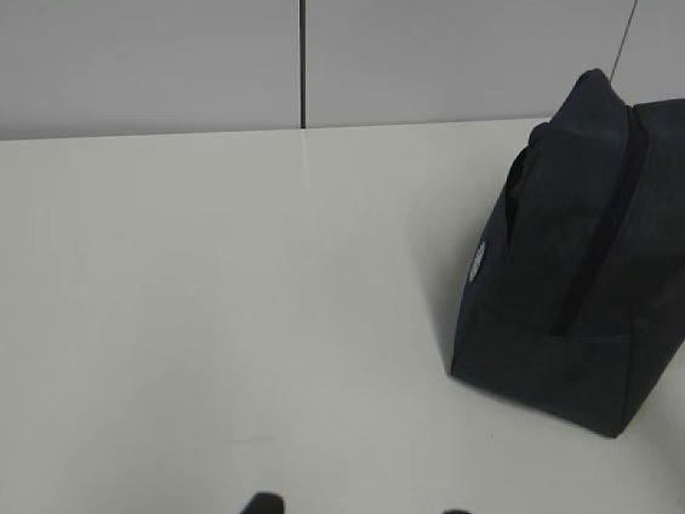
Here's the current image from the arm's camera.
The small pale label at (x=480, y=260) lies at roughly 0.39 m from the camera.
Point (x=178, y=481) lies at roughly 0.36 m from the camera.
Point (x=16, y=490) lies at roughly 0.36 m from the camera.
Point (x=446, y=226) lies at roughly 0.54 m from the camera.
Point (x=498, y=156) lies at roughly 0.62 m from the camera.
